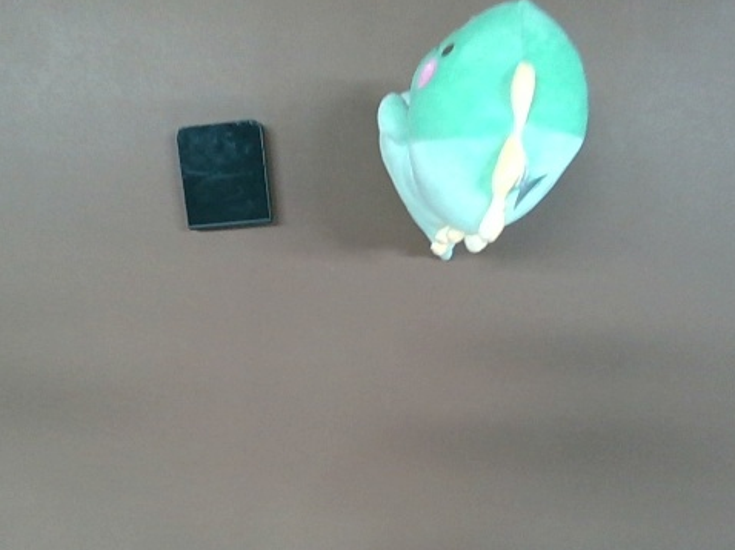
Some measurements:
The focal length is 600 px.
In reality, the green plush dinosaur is 4 in wide.
